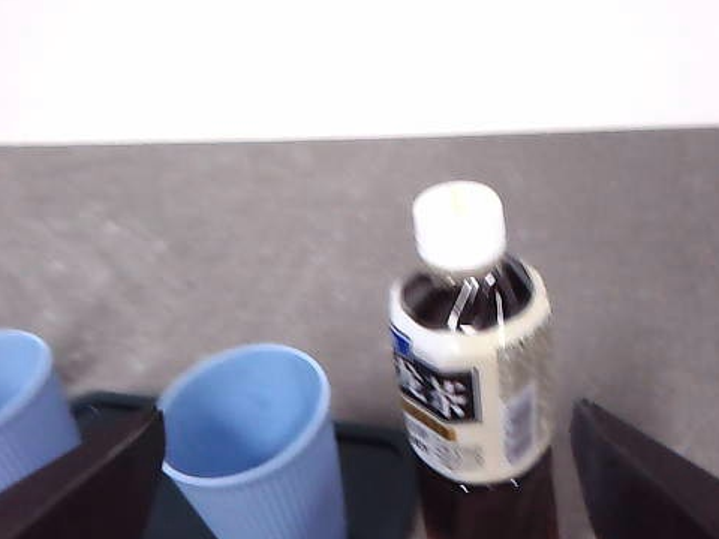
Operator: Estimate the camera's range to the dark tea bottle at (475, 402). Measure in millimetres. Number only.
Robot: 242
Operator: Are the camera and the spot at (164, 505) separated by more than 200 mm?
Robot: Yes.
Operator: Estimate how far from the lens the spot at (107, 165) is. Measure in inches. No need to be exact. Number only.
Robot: 32
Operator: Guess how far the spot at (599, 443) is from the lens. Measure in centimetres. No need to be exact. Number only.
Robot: 11
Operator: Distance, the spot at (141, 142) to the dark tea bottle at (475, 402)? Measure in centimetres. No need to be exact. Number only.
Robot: 73
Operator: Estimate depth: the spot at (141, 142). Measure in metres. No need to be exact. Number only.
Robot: 0.86
